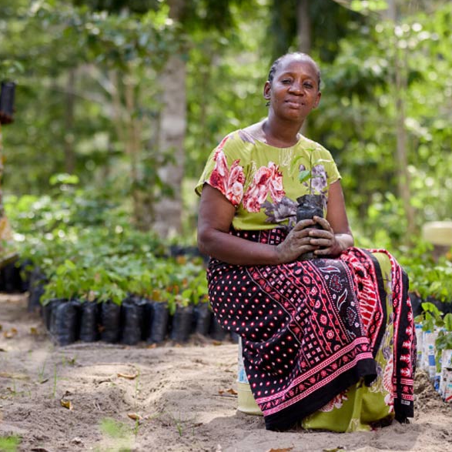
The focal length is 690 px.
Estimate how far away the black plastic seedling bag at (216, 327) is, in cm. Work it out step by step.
Edge pixels: (211, 319), (226, 337)
Actual span ≈ 15.6 cm
Apparent span = √((226 − 211)² + (337 − 319)²) = 23 px
Depth = focal length × actual span ÷ apparent span = 690 × 15.6 ÷ 23 = 468.0 cm
